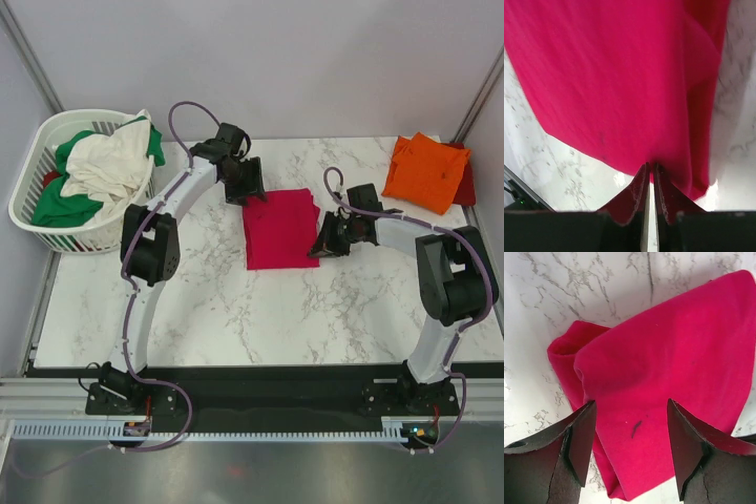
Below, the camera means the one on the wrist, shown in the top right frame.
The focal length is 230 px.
The lateral correction needed for the shirt located at (614, 73) is to the left.
The fingertips would come level with the shirt located at (614, 73) after a forward move of 1.4 inches.
